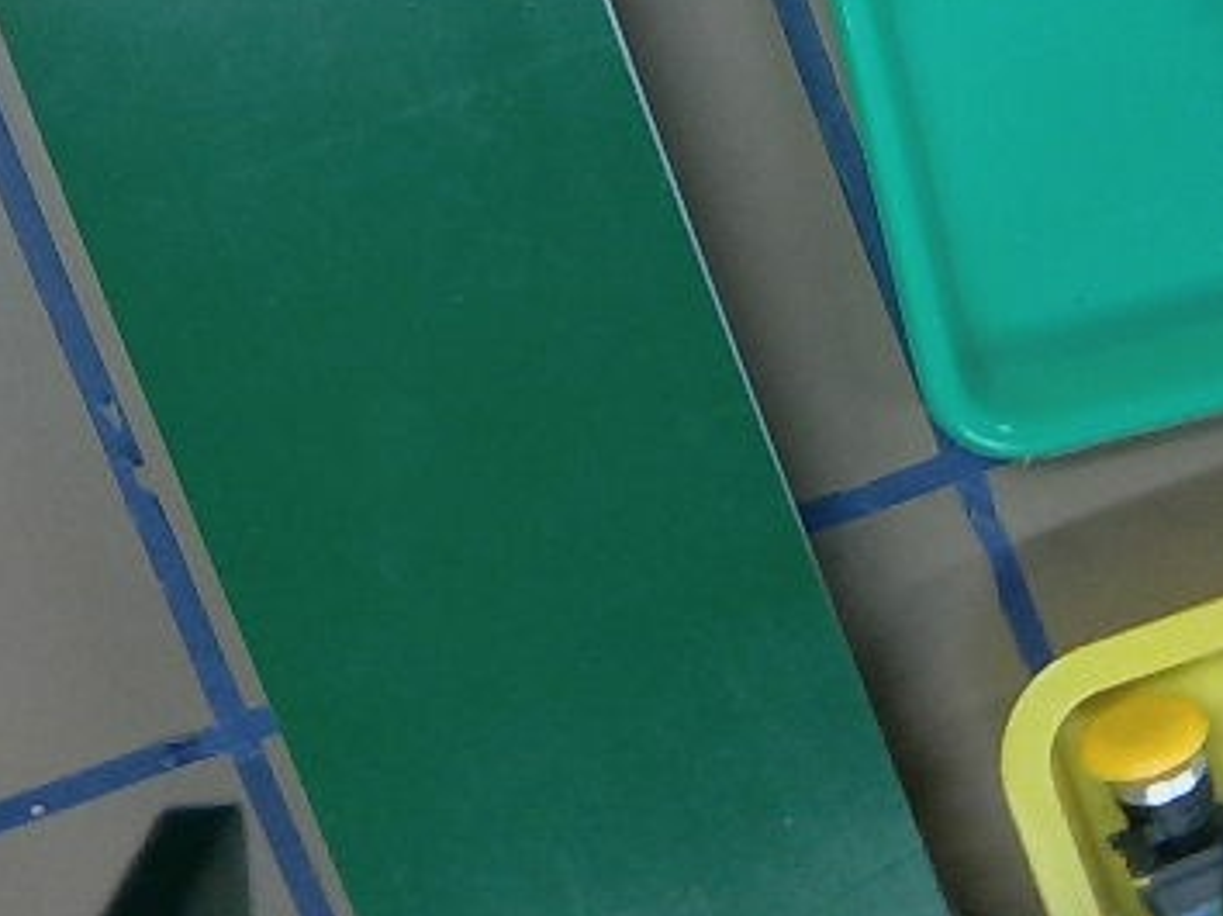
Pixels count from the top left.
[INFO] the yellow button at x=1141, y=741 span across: 3.5 centimetres
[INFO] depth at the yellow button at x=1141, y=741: 47.0 centimetres
